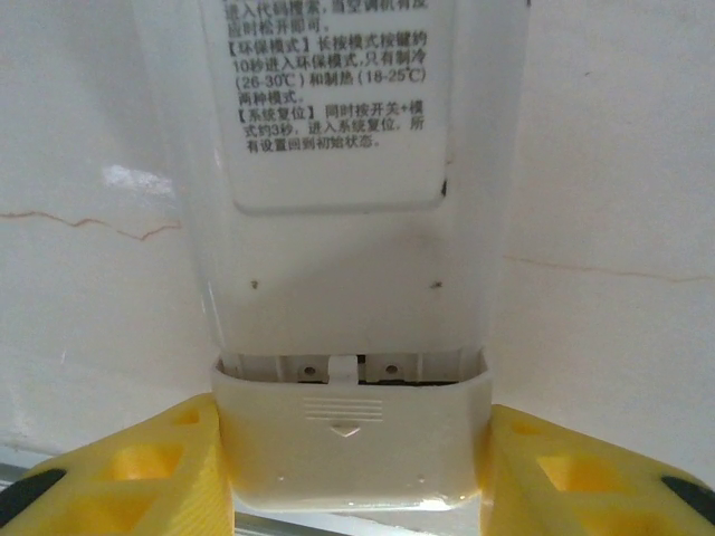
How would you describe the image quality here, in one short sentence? The image is somewhat soft and grainy, with a few bright reflections.
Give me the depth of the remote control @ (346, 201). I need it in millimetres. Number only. 66
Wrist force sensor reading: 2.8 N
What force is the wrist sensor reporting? The wrist sensor is reporting 2.8 N.
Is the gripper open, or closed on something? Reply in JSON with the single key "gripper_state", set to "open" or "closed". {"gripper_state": "closed"}
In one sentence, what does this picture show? Two yellow gripper fingers are on either side of the battery cover of a white remote control, which lies face down on a pale, cracked surface with a label of Chinese text on its back.
